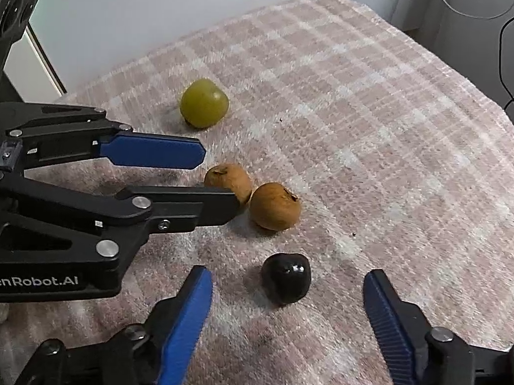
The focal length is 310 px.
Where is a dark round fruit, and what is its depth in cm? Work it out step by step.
Position in the image: (283, 272)
Endpoints: (286, 253), (286, 304)
Size in pixels = 304 − 253 = 51 px
True size ≈ 2.5 cm
Depth = focal length × true size / size in pixels = 310 × 2.5 / 51 = 15.2 cm
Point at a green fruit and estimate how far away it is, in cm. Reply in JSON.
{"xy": [204, 103], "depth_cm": 19.2}
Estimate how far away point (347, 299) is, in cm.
15.3
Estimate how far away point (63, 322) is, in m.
0.13
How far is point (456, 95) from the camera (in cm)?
23.4
